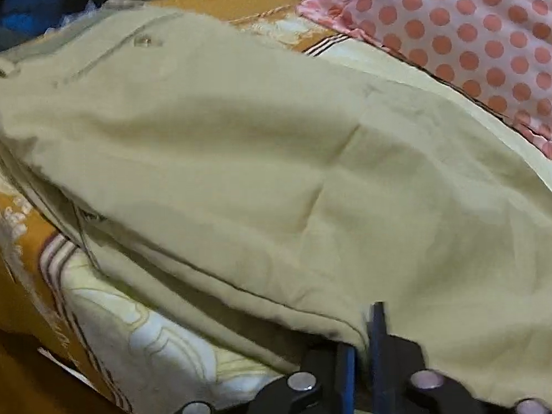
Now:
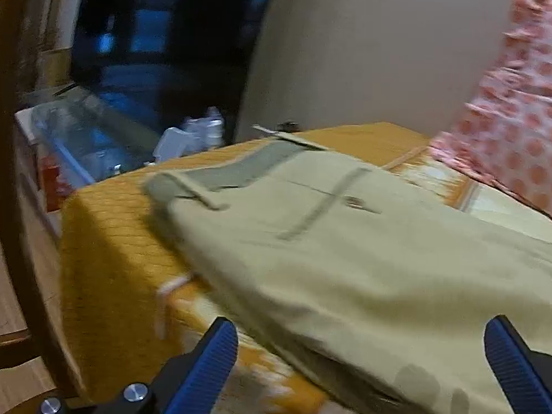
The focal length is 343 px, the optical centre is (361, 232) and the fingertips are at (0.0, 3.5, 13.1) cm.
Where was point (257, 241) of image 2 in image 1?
[29, 92]
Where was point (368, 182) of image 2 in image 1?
[173, 23]
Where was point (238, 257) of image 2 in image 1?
out of view
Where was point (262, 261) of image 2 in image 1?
[23, 107]
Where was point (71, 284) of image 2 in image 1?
out of view
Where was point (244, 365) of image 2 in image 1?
[0, 211]
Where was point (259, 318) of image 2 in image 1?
[13, 162]
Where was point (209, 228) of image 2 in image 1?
out of view
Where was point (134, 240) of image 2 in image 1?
out of view
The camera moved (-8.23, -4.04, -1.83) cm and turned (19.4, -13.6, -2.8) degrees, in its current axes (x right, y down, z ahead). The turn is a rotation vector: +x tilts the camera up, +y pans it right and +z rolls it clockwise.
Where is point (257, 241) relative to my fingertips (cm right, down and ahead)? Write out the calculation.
Match in image 1: (29, 92)
Lens distortion: too large to triangulate
Depth by eye ≈ 16.9 cm
Right of the camera ≈ -5.3 cm
Down from the camera ≈ 0.5 cm
Offset = (right, down, depth) − fingertips = (-5.3, 0.5, 16.9) − (0.0, 3.5, 13.1) = (-5.3, -3.0, 3.8) cm
Would closing now pinch that exact spot? no
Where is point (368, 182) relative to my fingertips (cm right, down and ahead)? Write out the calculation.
Match in image 1: (173, 23)
Lens distortion: too large to triangulate
Depth by eye ≈ 26.3 cm
Right of the camera = (x − centre x) × depth ÷ focal length = (368 − 361) × 26.3 ÷ 343 = 0.5 cm
Down from the camera = (y − centre y) × depth ÷ focal length = (182 − 232) × 26.3 ÷ 343 = -3.8 cm
Offset = (right, down, depth) − fingertips = (0.5, -3.8, 26.3) − (0.0, 3.5, 13.1) = (0.5, -7.3, 13.2) cm
Would closing now pinch that exact spot? no
